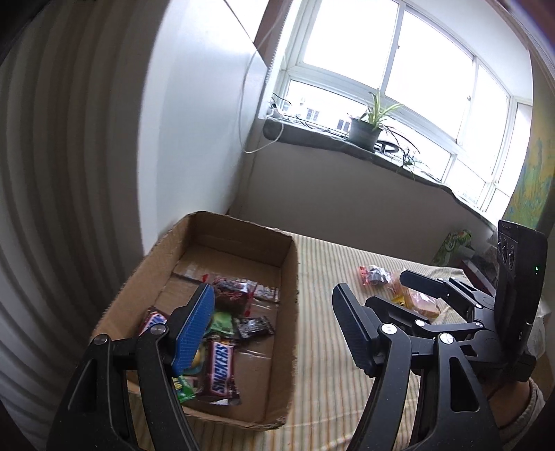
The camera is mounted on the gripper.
Operator: What's the distance from my viewpoint to point (259, 111) in cm? A rough figure will do. Answer in JSON.
Robot: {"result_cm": 69}
Operator: What's the distance from my viewpoint to point (172, 294) in cm? A rough figure will do. Answer in JSON.
Robot: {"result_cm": 24}
Operator: What's the distance from my viewpoint to point (311, 64) in cm? A rough figure will do. Answer in JSON.
Robot: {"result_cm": 112}
Operator: What's the distance from my viewpoint to point (365, 155) in cm? A rough figure will do. Answer in JSON.
Robot: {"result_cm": 72}
